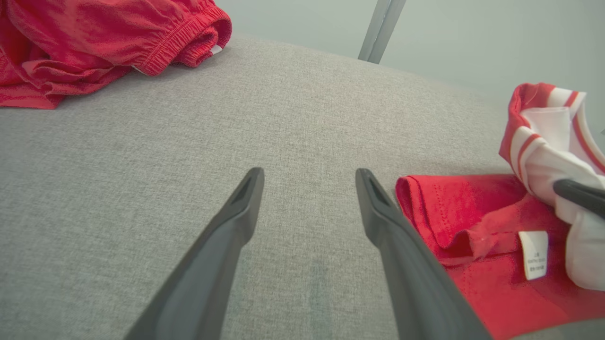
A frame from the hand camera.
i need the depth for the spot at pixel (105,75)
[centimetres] The camera is 21.1 centimetres from the spot at pixel (105,75).
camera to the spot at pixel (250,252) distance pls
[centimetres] Somewhere near 14.3 centimetres.
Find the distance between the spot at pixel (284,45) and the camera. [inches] 15.1 inches, roughly.
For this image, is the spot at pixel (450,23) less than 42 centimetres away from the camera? No
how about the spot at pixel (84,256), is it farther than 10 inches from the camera No
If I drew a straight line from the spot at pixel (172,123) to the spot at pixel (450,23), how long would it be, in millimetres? It comes to 776 millimetres.
